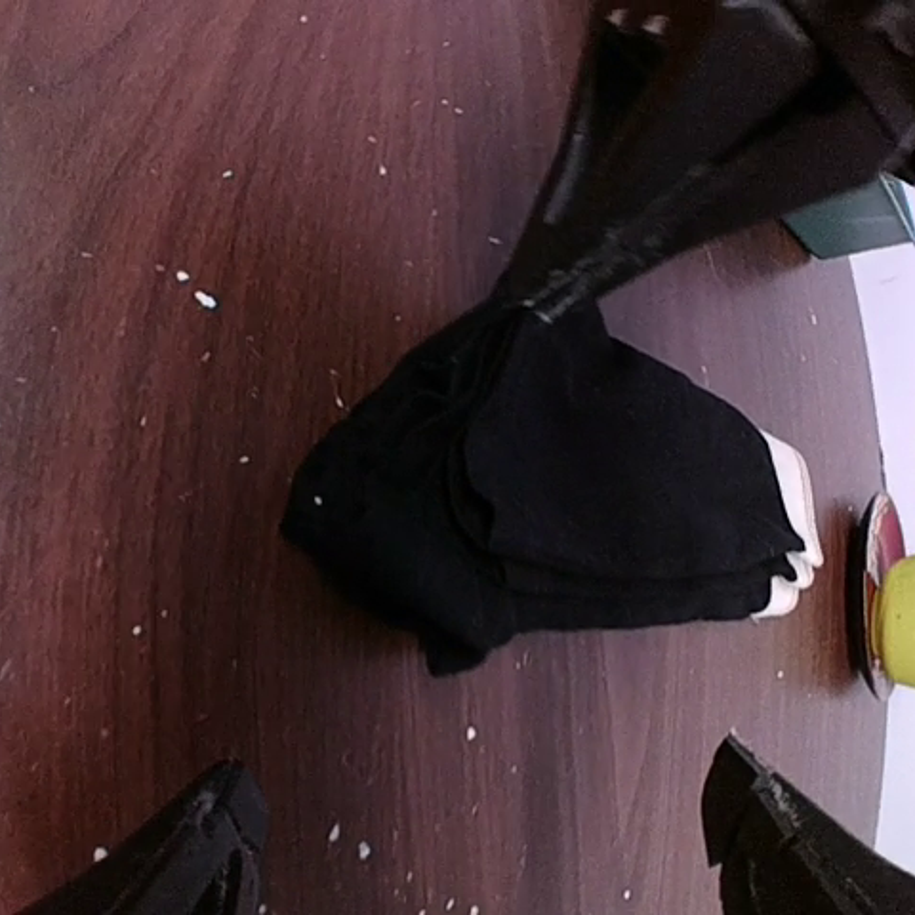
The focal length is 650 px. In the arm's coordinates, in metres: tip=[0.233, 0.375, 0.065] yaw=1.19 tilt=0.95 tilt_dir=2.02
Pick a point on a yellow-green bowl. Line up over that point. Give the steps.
Yellow-green bowl: at (914, 595)
Spot straight below the gripper: (324, 745)
Error right in the image ≈ 0.411 m
Error up in the image ≈ 0.016 m
Image right, in the arm's axes = (cos(yaw), sin(yaw)) = (cos(1.19), sin(1.19)) = (0.372, 0.928)
Image up, in the arm's axes = (-sin(yaw), cos(yaw)) = (-0.928, 0.372)
Move = error right * image right + error up * image up = 0.411 * (0.372, 0.928) + 0.016 * (-0.928, 0.372) = (0.138, 0.387) m
Goal = tip + move = (0.233, 0.375) + (0.138, 0.387) = (0.371, 0.762) m
Distance to move = sqrt(0.138^2 + 0.387^2) = 0.411 m
Already lined up (within 0.02 m)? 0.411 >= 0.02, so no
